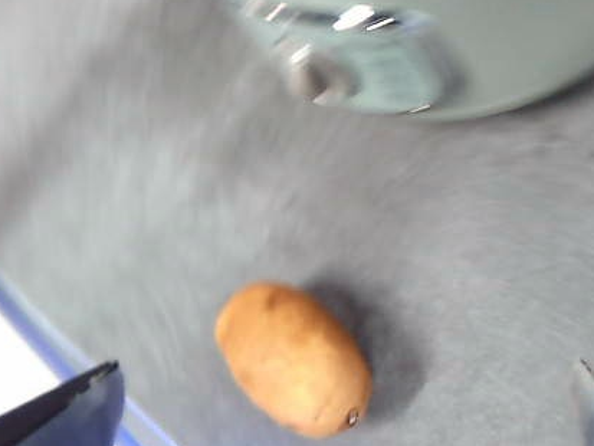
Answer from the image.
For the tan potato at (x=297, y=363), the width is 2.2 inches.
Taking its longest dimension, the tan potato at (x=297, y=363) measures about 3.6 inches.
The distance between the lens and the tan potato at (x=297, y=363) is 12.2 inches.
